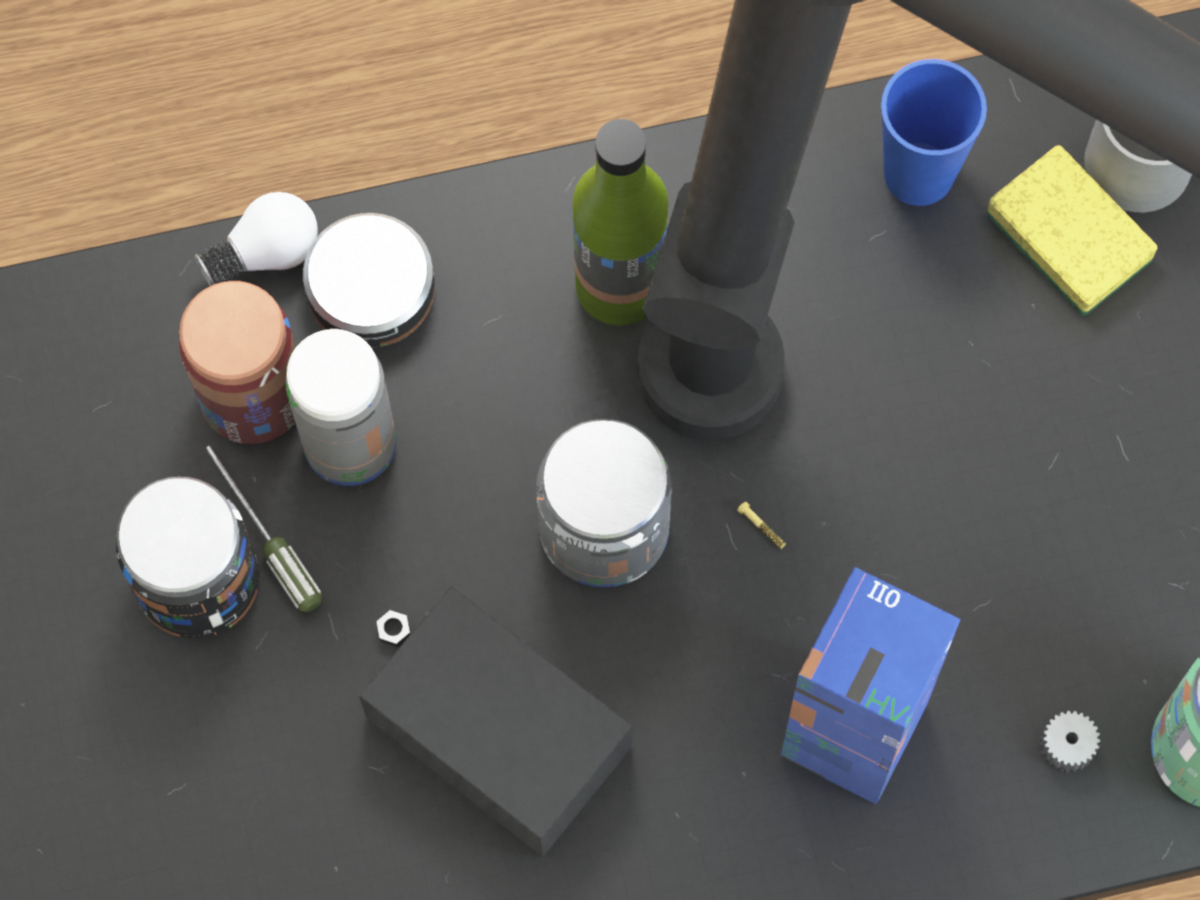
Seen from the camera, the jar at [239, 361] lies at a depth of 2.0 metres.
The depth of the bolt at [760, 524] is 2.0 metres.
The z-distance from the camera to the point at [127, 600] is 2.0 metres.
